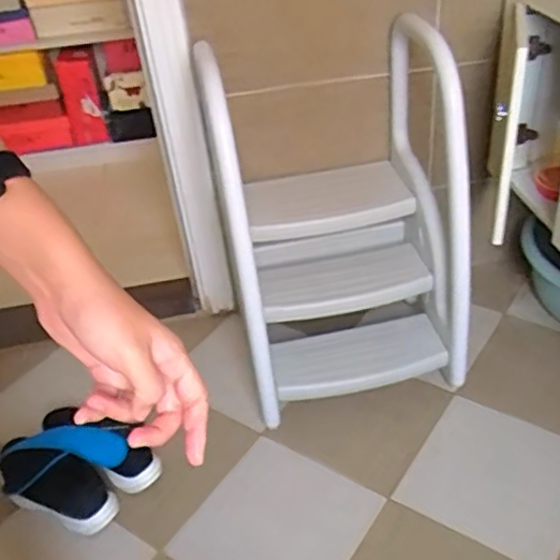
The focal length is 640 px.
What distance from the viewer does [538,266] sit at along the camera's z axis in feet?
4.544

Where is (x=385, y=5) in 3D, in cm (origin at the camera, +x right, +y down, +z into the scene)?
(21.8, -56.5, 131.3)

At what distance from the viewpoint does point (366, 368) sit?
1323mm

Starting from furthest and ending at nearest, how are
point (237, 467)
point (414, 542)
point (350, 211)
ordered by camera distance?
point (350, 211)
point (237, 467)
point (414, 542)

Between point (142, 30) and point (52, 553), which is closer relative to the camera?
point (52, 553)

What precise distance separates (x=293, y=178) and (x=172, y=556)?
2.670 ft

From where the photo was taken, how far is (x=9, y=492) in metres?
1.210

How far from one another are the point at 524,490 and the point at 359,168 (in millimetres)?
745

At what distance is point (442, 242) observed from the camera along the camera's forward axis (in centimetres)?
129.1

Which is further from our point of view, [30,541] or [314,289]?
[314,289]

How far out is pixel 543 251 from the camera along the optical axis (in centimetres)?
133.0

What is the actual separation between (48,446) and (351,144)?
34.32 inches

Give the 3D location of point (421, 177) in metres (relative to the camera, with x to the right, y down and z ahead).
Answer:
(0.298, -0.216, 1.337)

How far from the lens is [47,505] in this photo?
3.886ft

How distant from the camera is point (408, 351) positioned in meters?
1.345

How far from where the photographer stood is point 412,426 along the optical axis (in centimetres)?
131.0

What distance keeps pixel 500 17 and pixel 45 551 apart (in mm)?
1361

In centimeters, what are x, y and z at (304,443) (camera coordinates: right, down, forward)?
(5.0, 33.4, 130.7)

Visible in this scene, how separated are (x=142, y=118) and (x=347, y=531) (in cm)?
158.6

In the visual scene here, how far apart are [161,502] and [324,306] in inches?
19.59

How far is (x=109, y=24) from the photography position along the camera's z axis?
82.44 inches

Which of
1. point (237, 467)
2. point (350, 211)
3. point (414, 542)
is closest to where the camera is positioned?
point (414, 542)

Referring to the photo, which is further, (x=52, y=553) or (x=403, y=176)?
(x=403, y=176)
